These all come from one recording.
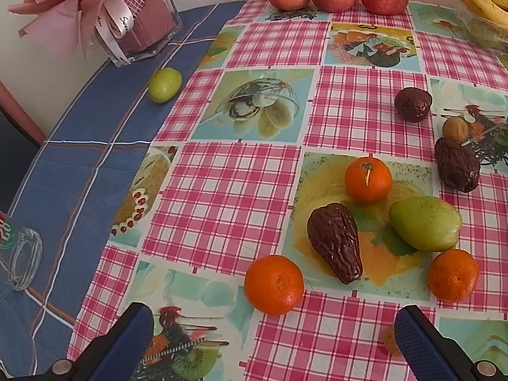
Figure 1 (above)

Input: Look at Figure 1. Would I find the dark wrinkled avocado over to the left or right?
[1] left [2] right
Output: [2] right
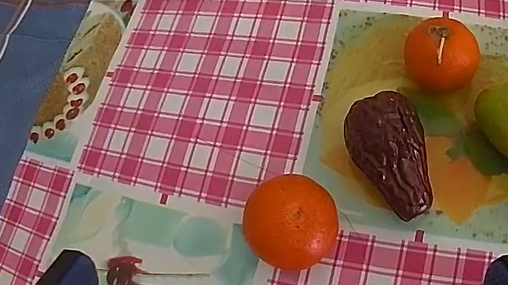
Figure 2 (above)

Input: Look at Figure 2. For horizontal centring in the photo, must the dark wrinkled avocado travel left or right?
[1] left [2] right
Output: [1] left
